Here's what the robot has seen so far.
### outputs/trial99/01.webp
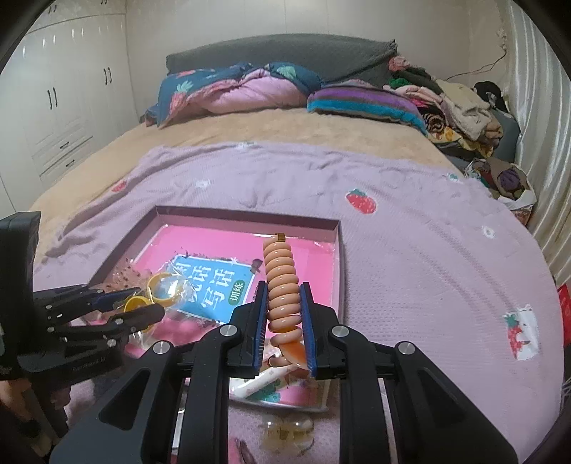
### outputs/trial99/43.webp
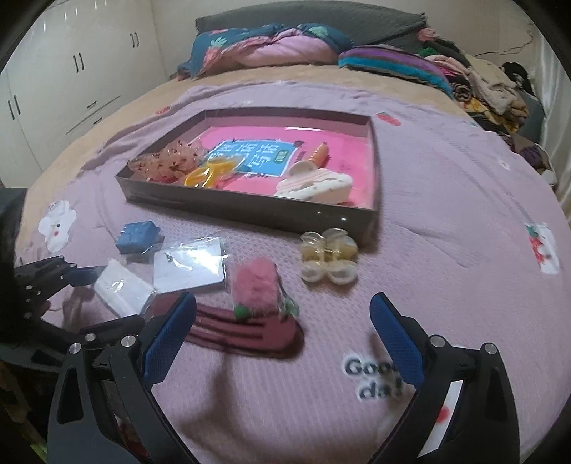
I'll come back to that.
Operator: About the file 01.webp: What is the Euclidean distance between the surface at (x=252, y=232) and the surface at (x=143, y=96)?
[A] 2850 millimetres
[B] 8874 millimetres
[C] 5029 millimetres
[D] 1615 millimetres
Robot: A
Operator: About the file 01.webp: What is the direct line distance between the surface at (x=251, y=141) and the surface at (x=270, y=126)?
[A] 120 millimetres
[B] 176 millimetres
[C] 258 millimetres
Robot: C
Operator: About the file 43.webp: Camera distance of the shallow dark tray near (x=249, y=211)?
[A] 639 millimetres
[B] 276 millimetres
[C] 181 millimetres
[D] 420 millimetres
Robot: C
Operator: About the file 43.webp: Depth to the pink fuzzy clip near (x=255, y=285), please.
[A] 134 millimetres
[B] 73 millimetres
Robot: A
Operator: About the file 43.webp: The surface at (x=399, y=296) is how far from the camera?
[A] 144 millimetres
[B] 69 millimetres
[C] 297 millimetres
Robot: A
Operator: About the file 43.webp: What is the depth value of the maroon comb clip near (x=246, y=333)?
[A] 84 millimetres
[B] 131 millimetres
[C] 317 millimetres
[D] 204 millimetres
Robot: B
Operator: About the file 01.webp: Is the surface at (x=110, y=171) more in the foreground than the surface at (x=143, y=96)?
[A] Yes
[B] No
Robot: A
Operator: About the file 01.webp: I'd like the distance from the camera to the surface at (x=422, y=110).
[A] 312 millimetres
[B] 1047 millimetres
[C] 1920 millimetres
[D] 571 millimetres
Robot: B
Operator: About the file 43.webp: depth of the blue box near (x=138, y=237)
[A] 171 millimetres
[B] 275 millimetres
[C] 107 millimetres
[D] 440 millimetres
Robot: A
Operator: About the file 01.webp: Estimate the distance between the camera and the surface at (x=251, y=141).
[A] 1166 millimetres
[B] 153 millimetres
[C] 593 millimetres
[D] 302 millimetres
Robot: C
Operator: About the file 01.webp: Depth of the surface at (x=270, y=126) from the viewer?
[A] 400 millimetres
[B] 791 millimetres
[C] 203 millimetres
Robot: B
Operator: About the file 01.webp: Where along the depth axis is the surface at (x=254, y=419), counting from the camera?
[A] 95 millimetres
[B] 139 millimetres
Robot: B
